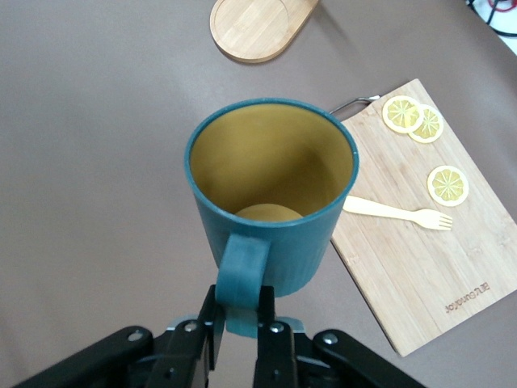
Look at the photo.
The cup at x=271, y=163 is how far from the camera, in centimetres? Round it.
20
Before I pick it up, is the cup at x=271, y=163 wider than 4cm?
Yes
